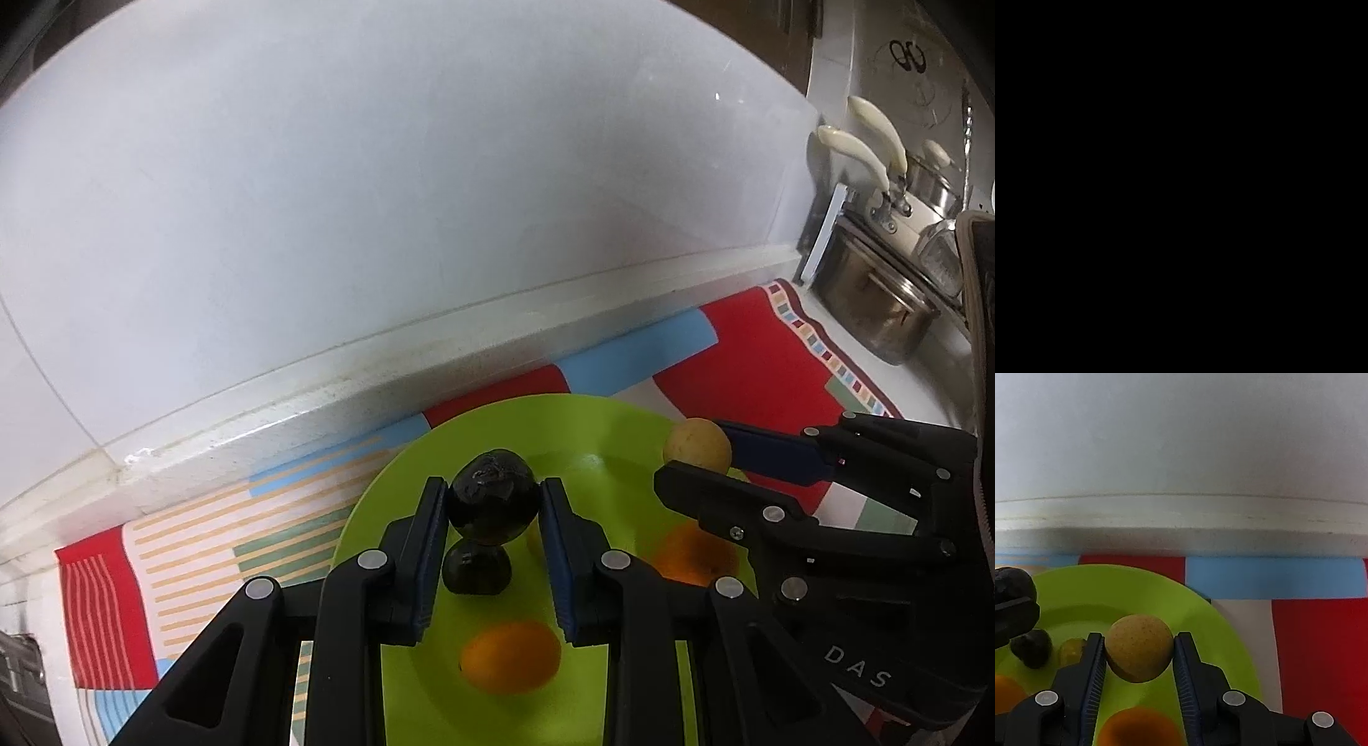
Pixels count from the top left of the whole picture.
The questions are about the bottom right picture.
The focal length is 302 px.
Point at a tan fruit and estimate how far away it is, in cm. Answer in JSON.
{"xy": [1139, 649], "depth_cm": 10.3}
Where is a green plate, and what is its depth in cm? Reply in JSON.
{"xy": [1222, 649], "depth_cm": 17.1}
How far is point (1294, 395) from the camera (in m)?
0.150
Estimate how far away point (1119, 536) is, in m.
0.233
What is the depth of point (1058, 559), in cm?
24.8
